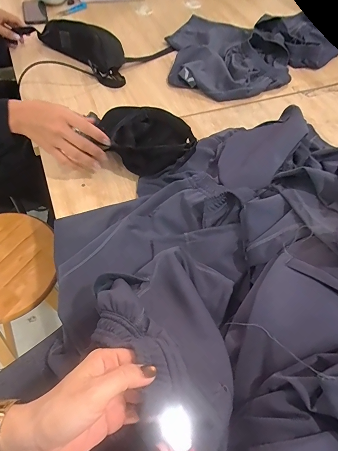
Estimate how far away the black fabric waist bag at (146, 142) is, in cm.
65.6
